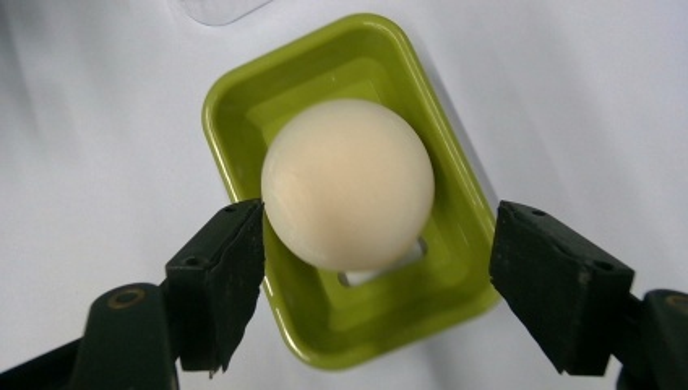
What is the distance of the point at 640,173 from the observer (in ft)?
0.522

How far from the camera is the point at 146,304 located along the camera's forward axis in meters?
0.062

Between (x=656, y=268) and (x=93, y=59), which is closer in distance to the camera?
(x=656, y=268)

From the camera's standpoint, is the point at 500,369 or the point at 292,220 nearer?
the point at 292,220

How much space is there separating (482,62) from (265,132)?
4.41 inches

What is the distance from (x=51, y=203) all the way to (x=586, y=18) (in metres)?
0.294

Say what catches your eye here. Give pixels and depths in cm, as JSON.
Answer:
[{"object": "green dish", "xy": [236, 111], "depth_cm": 16.0}]

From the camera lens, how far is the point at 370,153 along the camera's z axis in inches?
5.08

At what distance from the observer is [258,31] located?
18.7cm

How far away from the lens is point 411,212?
127mm

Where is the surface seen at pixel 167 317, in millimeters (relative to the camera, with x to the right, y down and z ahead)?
(-33, 23, 66)

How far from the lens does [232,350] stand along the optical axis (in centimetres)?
7.6

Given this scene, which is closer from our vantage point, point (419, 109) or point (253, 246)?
point (253, 246)

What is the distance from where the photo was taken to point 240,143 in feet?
0.526

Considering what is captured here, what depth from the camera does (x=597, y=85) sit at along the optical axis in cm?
16.4

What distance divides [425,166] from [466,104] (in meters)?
0.059

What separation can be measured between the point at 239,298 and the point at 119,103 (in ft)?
0.558

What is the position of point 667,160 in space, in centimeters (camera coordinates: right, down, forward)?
(14.7, -1.6, 15.8)
